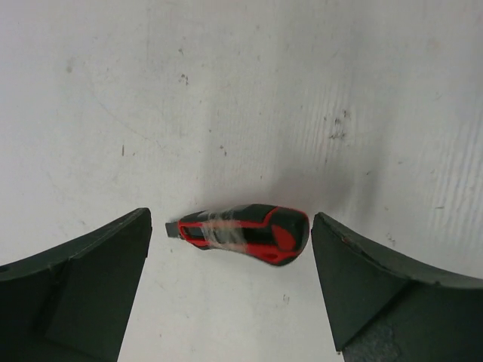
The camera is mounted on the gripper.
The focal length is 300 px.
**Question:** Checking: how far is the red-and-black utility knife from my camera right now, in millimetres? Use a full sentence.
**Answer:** Looking through the camera, the red-and-black utility knife is about 172mm away.

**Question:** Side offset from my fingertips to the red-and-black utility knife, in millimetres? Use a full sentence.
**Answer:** The left/right displacement of the red-and-black utility knife relative to the tool tip is 22mm right.

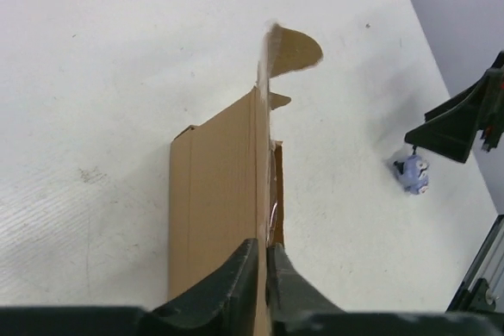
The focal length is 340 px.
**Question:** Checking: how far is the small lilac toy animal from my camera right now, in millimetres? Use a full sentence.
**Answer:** Looking through the camera, the small lilac toy animal is about 490mm away.

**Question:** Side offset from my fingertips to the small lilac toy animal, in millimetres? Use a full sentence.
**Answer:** The left/right displacement of the small lilac toy animal relative to the tool tip is 199mm right.

